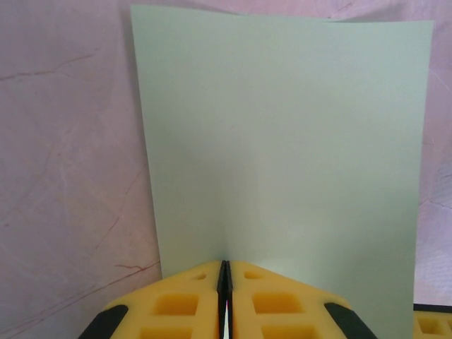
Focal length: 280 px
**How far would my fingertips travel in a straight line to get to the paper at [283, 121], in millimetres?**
It measures 54 mm.

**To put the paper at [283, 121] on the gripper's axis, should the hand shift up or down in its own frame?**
You'd move up.

